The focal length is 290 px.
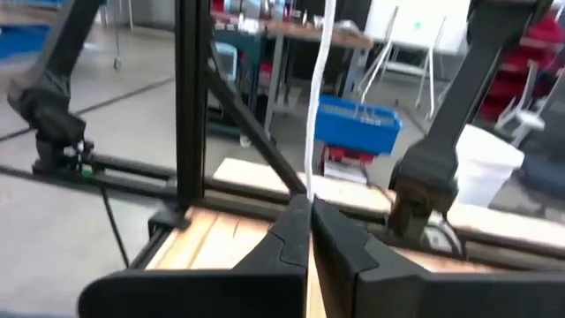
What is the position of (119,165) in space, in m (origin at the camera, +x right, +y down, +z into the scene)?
(-0.301, 0.009, 0.520)

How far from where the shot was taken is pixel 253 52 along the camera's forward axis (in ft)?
6.67

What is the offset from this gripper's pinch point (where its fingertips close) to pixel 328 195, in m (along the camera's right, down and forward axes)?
(0.078, 0.051, 0.456)

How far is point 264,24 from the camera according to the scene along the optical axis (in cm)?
202.7

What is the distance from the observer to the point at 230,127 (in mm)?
2367

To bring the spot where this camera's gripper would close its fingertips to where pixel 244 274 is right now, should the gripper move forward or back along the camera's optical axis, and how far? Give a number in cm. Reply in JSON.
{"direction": "back", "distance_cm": 7.4}

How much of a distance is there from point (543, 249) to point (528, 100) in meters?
3.01

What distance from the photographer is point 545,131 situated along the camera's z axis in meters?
1.74

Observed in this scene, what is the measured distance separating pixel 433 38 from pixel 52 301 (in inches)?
178.82

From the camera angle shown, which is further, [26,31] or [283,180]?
[26,31]

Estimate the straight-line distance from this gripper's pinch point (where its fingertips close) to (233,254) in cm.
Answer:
31.9

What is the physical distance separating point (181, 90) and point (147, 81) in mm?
3555

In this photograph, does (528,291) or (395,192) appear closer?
(528,291)

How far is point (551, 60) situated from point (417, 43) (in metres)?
1.44

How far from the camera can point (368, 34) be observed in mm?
3821

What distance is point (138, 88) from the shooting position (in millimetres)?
3198

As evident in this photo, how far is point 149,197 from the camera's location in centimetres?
47.3

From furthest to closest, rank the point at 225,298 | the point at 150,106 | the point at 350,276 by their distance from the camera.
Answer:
the point at 150,106, the point at 350,276, the point at 225,298

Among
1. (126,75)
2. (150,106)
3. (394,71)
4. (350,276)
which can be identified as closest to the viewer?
(350,276)

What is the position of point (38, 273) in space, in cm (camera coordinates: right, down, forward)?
(-96.6, 44.4, 111.4)

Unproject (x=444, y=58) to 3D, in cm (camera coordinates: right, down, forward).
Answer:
(231.6, -146.6, 408.5)

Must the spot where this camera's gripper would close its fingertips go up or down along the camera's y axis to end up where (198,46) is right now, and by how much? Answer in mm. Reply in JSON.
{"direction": "up", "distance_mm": 163}

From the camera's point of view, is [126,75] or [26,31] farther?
[126,75]

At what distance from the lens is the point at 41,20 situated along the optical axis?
3.29 meters

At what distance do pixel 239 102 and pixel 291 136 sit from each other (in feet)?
7.47

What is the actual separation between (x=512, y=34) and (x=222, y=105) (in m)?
0.40

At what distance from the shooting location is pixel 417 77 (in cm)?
446.6
